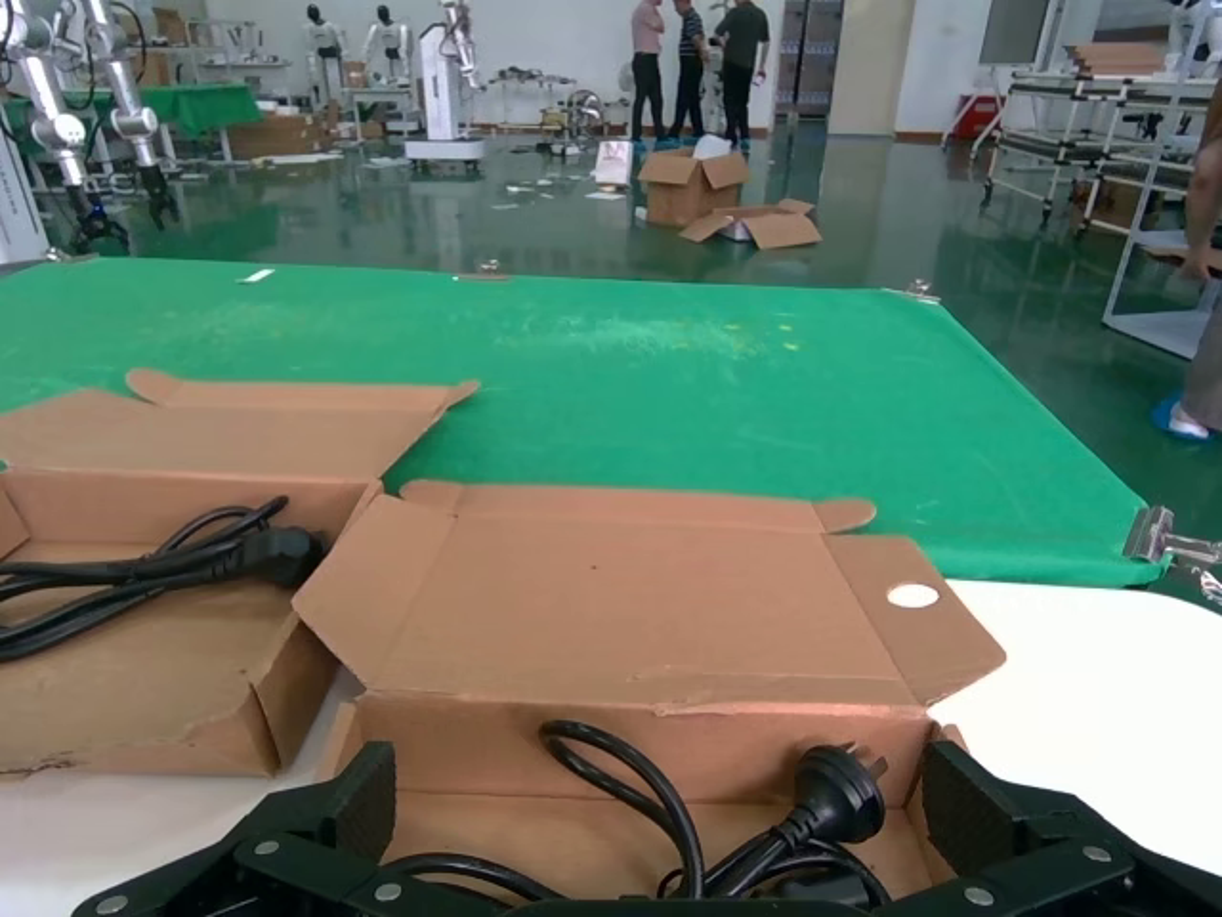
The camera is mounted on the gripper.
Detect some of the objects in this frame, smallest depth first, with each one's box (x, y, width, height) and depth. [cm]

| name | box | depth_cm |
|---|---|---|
| black power cable | [390, 854, 173, 48] | 26.5 |
| black power cable | [538, 720, 167, 178] | 27.3 |
| black power cable | [706, 747, 184, 160] | 27.9 |
| open brown cardboard box | [296, 481, 708, 417] | 34.9 |
| open brown cardboard box | [0, 371, 474, 403] | 37.5 |
| black power cable | [0, 497, 325, 166] | 41.8 |
| metal binder clip | [1123, 506, 99, 98] | 44.4 |
| green tablecloth | [0, 260, 1159, 326] | 65.7 |
| open brown cardboard box | [680, 199, 143, 51] | 361.4 |
| open brown cardboard box | [640, 149, 110, 78] | 379.2 |
| green tablecloth | [6, 84, 256, 54] | 552.9 |
| red box | [955, 96, 47, 45] | 619.2 |
| open brown cardboard box | [344, 61, 25, 27] | 640.8 |

